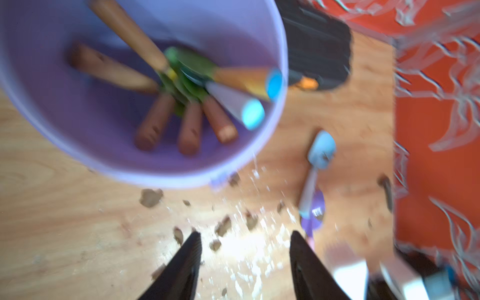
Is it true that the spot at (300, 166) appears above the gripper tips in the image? Yes.
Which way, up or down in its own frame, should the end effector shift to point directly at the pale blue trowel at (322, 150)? Shift down.
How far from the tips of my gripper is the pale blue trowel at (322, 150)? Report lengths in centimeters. Something like 39.9 cm.
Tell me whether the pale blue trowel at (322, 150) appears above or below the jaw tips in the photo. The pale blue trowel at (322, 150) appears above the jaw tips in the photo.
